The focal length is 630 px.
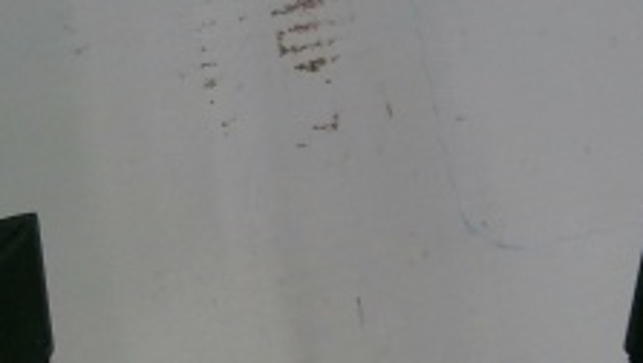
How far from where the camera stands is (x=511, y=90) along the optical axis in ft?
1.146

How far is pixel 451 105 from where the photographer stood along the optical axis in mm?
342

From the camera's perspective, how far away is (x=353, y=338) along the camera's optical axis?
31.3cm

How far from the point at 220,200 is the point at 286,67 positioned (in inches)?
3.08

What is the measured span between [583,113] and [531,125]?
3.1 cm

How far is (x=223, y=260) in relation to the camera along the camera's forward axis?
30.8 centimetres

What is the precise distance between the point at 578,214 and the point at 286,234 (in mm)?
158

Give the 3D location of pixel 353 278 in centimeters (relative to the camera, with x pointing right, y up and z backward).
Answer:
(1.5, -4.9, -31.8)

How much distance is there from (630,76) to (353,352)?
0.219 m

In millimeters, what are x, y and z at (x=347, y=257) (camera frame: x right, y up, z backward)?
(13, -39, -319)

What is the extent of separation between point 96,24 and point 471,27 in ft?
0.656

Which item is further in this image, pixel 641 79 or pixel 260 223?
pixel 641 79

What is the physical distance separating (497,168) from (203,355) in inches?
7.13

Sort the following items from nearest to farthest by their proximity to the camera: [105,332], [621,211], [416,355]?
1. [105,332]
2. [416,355]
3. [621,211]

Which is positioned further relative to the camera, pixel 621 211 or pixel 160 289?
pixel 621 211

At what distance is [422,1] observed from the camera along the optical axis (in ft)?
1.144

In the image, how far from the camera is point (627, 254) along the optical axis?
34.5 centimetres

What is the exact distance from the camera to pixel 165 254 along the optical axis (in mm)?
304

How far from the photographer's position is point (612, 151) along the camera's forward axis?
0.354 meters

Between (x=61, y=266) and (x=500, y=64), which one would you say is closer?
(x=61, y=266)

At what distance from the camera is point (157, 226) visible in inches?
12.02

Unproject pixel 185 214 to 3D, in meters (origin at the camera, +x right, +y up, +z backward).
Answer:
(-0.068, -0.017, -0.309)

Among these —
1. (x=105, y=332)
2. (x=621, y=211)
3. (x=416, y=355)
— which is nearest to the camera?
(x=105, y=332)
